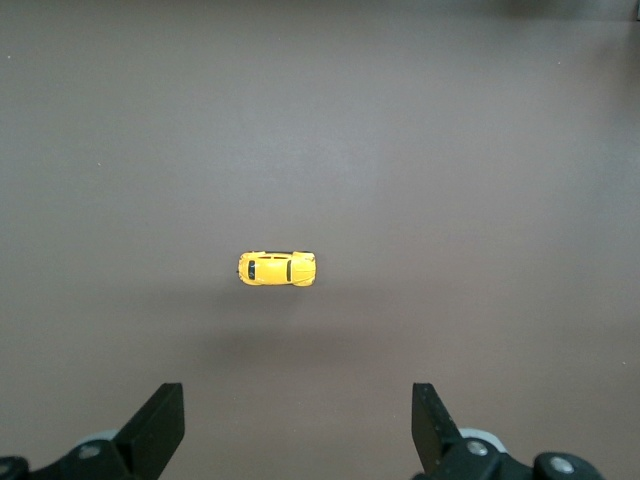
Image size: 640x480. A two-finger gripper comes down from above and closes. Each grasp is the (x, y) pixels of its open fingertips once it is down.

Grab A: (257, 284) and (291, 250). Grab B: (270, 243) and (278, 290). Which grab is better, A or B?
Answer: B

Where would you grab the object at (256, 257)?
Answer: [[276, 289], [277, 245]]

